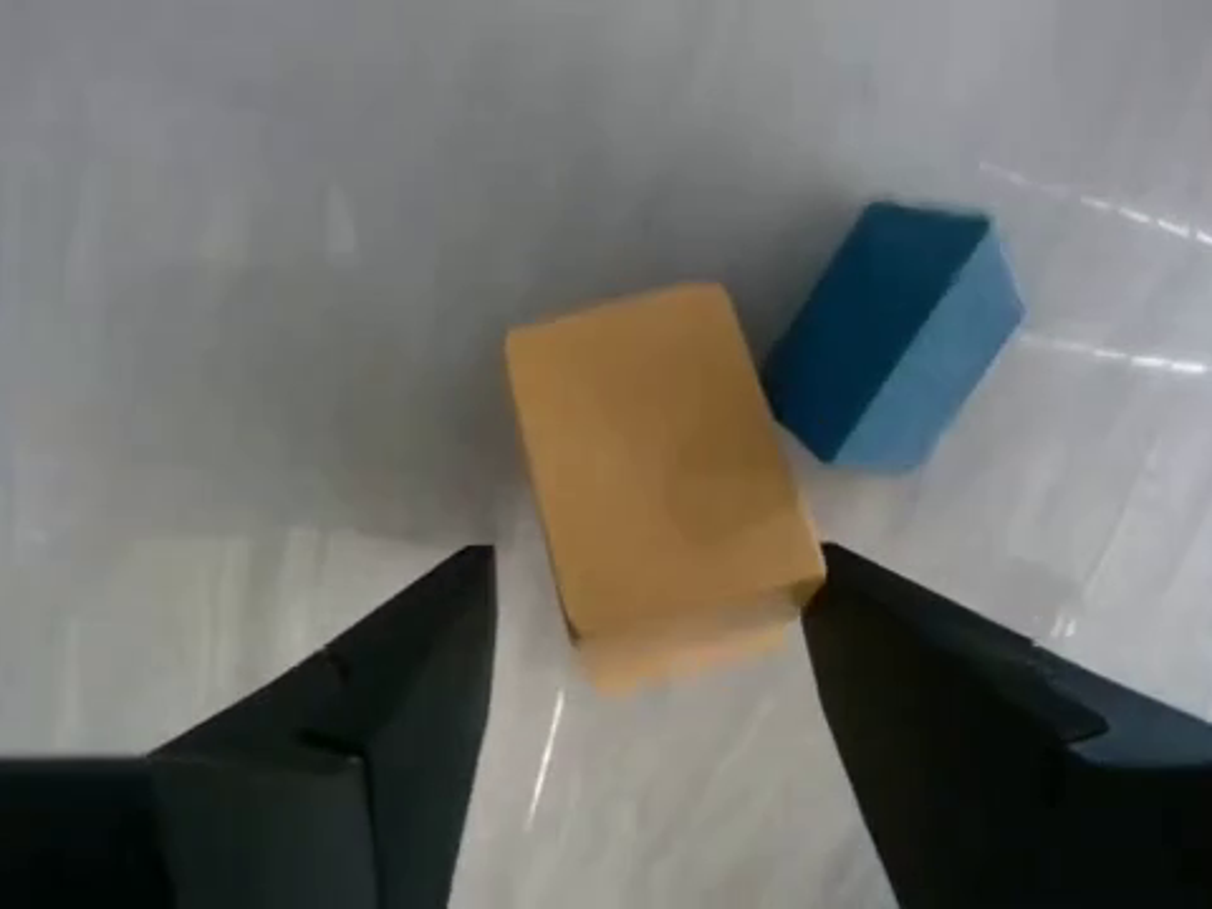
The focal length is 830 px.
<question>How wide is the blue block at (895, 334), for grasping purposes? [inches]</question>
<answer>about 1.3 in</answer>
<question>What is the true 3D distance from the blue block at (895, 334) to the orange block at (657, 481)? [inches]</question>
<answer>about 1.3 in</answer>
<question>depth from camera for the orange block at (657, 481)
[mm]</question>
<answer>about 88 mm</answer>
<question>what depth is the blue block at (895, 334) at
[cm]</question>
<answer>about 9.5 cm</answer>
